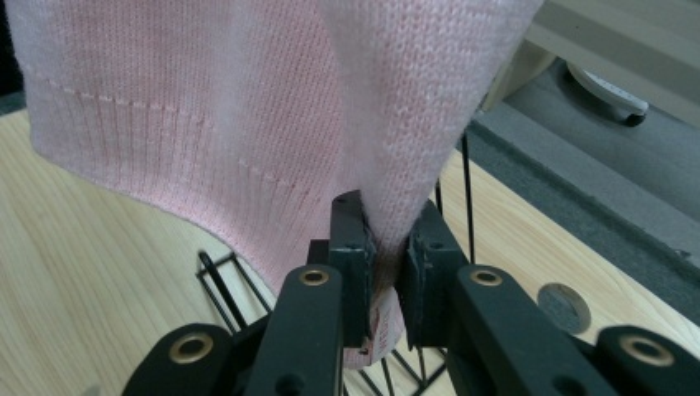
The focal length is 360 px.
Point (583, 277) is 0.0 centimetres above the work surface.
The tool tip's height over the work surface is 21.4 centimetres.
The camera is 30.6 centimetres above the work surface.
